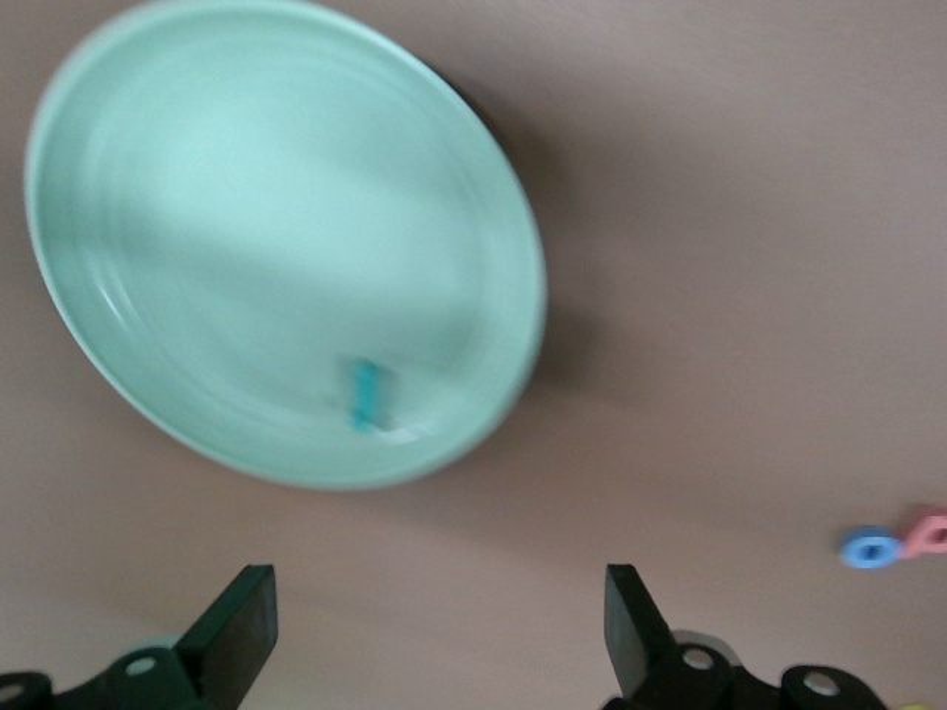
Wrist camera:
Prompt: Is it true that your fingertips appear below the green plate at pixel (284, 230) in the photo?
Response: Yes.

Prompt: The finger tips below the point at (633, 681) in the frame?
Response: No.

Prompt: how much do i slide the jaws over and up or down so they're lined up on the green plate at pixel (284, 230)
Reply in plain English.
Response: The in-plane displacement between the gripper axis and the green plate amounts to 6.9 cm left and 10.9 cm up.

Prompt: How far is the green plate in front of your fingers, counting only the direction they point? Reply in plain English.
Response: The green plate lies ahead of the gripper tips, along the gripper axis, by 8.0 cm.

